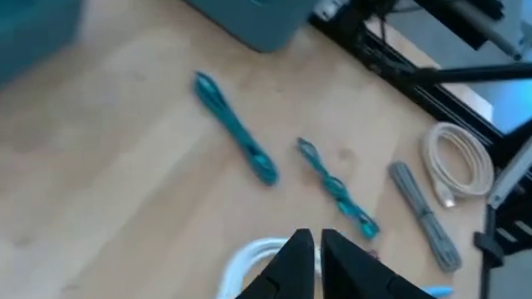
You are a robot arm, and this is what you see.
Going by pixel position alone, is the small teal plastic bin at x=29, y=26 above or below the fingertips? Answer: above
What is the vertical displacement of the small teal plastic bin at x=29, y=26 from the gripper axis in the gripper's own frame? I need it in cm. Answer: up: 7.5
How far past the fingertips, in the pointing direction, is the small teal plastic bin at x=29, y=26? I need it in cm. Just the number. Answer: 24.5
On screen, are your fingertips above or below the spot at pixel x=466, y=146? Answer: below
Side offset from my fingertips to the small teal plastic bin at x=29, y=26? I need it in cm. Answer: left: 23.6
